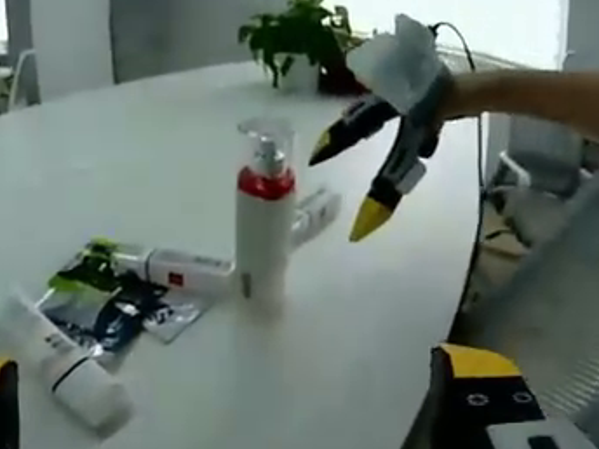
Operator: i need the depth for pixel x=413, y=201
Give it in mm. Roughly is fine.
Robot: 548 mm
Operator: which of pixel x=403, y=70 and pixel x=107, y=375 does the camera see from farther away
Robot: pixel x=403, y=70
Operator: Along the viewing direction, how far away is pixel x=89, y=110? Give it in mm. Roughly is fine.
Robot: 844 mm
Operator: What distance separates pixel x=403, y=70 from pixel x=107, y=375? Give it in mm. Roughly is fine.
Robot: 322 mm
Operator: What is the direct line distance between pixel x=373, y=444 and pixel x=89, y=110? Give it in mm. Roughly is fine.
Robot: 989 mm
